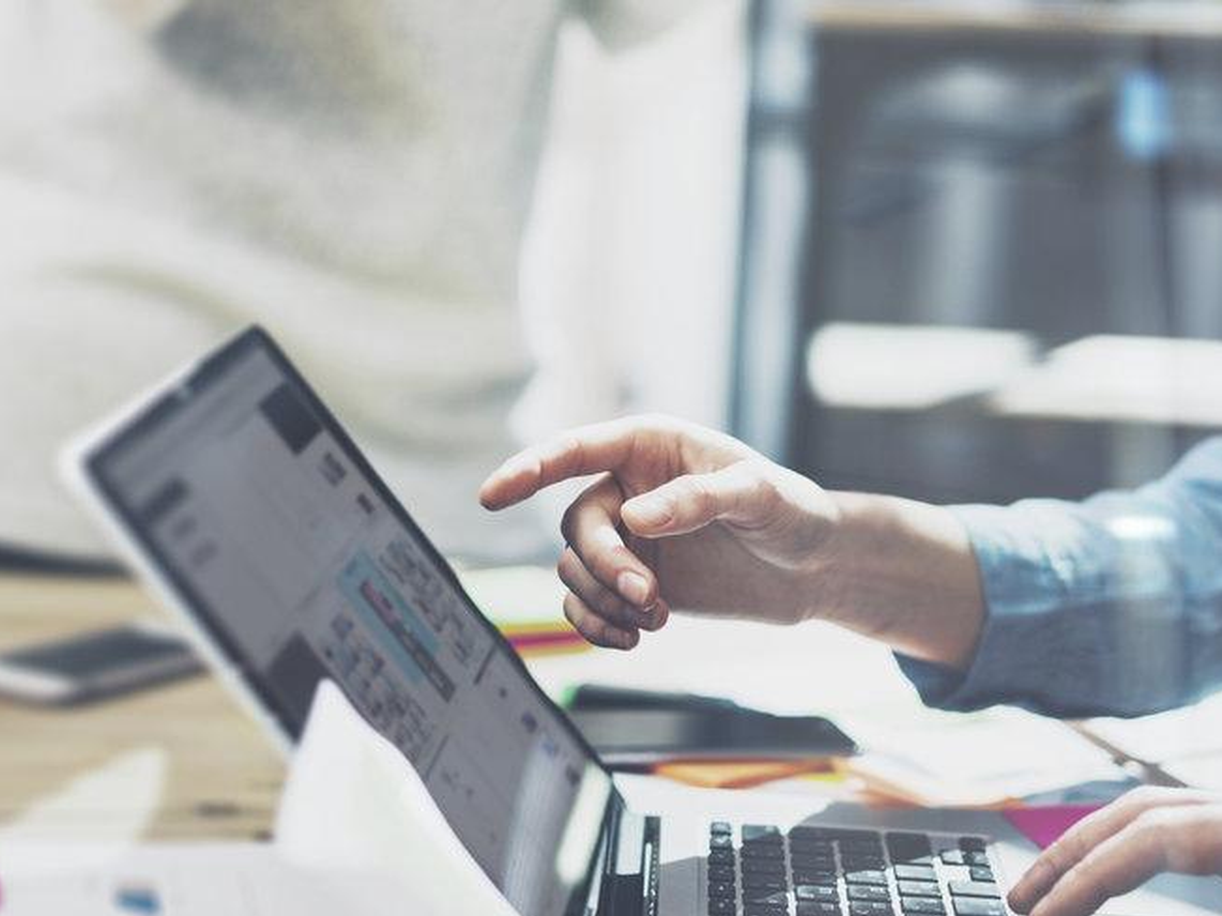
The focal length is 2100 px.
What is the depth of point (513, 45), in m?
1.017
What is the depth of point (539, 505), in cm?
80.8
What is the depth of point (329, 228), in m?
1.343
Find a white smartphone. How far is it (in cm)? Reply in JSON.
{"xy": [83, 667], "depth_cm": 135.7}
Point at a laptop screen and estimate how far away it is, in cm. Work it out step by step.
Pixel: (355, 612)
Opposite edges: (164, 398), (586, 871)
Size in pixels = sqrt((586 - 164)**2 + (871 - 398)**2) = 634 px
Physical size ~ 23.1 cm
Depth = focal length * physical size / size in pixels = 2100 * 23.1 / 634 = 76.5 cm
